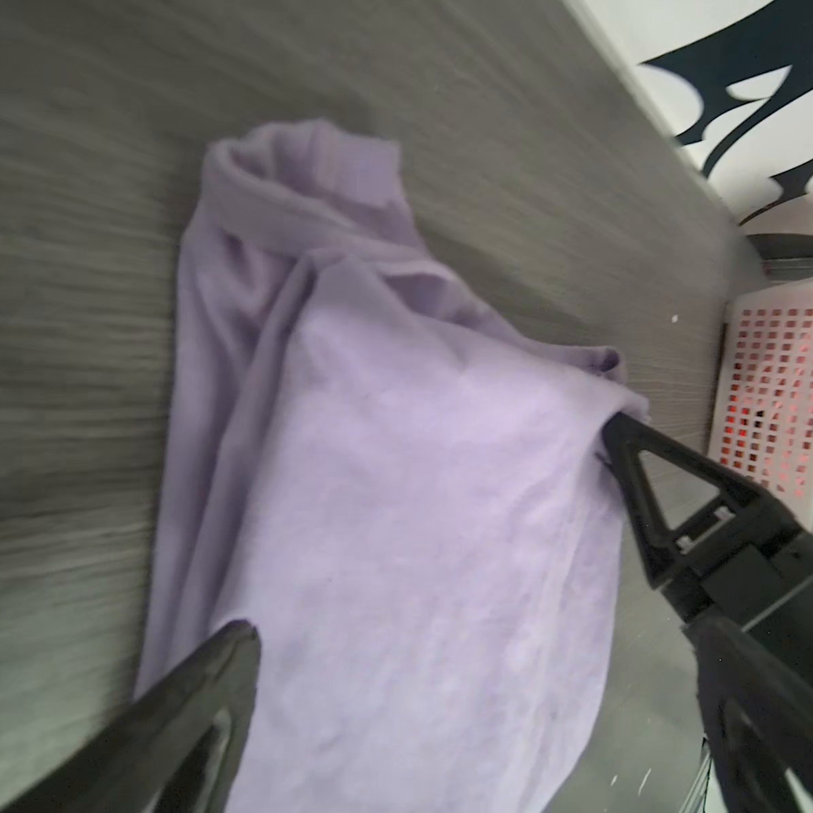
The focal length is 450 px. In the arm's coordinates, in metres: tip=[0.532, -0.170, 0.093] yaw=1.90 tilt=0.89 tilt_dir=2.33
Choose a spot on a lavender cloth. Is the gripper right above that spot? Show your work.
Lavender cloth: at (391, 512)
Where the gripper would land: (294, 543)
Gap right in the image ≈ 0.021 m
Gap up in the image ≈ 0.009 m
Image right, in the arm's axes = (cos(yaw), sin(yaw)) = (cos(1.90), sin(1.90)) = (-0.323, 0.946)
Image up, in the arm's axes = (-sin(yaw), cos(yaw)) = (-0.946, -0.323)
Move = gap right × image right + gap up × image up = 0.021 × (-0.323, 0.946) + 0.009 × (-0.946, -0.323) = (-0.015, 0.017) m
Target = tip + move = (0.532, -0.170) + (-0.015, 0.017) = (0.517, -0.153) m
Distance to move = √((-0.015)² + 0.017²) = 0.023 m
Lined up (within 0.02 m)? 0.023 ≥ 0.02, so no
